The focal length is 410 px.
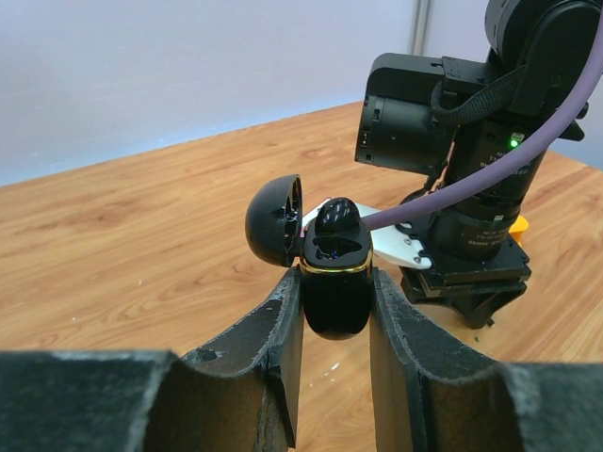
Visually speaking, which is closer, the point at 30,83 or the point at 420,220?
the point at 420,220

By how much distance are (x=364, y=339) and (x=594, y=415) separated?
34.3cm

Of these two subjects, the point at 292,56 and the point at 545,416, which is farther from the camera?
the point at 292,56

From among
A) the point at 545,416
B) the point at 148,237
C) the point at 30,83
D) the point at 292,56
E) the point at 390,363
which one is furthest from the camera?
the point at 292,56

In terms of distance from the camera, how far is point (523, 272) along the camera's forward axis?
289mm

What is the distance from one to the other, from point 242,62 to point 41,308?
489 mm

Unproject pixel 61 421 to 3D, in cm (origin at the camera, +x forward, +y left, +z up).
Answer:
(3.3, 1.8, -1.5)

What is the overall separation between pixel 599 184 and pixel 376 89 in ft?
1.767

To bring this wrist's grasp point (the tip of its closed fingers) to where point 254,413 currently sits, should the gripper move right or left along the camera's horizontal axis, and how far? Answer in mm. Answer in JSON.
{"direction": "left", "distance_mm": 20}

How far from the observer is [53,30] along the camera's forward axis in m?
0.552

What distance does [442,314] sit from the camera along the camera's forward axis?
380 millimetres

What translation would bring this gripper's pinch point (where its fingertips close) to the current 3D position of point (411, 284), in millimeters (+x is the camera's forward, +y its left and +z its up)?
(144, -67, -24)

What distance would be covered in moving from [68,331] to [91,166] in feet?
1.072

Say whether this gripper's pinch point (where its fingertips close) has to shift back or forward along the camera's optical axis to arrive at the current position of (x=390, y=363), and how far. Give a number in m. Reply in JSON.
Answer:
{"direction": "back", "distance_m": 0.063}

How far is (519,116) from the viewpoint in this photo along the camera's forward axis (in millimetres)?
223

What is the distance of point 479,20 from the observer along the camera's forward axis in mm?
766

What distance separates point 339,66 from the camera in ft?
2.698

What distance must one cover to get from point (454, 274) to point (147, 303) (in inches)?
11.27

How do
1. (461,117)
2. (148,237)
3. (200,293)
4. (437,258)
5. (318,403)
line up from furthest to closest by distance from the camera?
(148,237), (200,293), (318,403), (437,258), (461,117)

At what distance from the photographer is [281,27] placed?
0.716 meters

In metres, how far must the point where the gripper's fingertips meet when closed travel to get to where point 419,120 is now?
0.136

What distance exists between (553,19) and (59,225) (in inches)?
20.83

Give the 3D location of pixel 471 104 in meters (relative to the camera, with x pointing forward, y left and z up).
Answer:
(0.222, -0.096, 0.069)

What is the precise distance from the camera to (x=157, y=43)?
24.61 inches

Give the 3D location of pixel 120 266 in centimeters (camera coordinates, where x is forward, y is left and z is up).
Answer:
(44.8, 18.9, -4.3)

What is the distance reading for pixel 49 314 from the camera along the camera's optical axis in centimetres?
39.6

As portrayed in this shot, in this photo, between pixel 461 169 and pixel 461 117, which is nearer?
pixel 461 117
